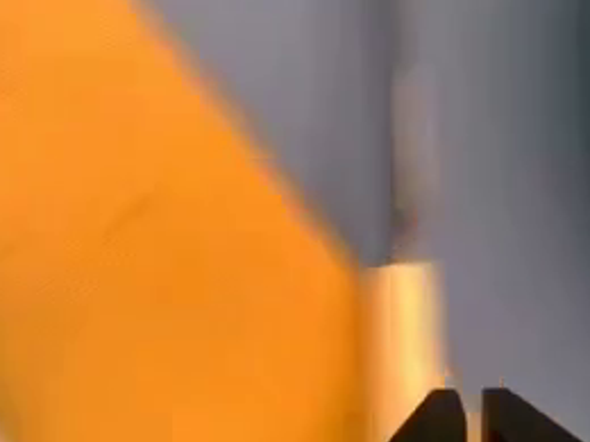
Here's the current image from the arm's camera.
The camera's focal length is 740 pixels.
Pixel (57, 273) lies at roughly 10.5 centimetres from the camera.
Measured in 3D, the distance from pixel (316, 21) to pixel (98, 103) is 3.9 centimetres.
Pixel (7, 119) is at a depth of 10.4 centimetres.
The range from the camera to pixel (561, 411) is 13.8 centimetres.
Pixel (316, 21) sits 12.5 centimetres from the camera.
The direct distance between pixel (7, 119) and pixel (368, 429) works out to 7.0 centimetres.
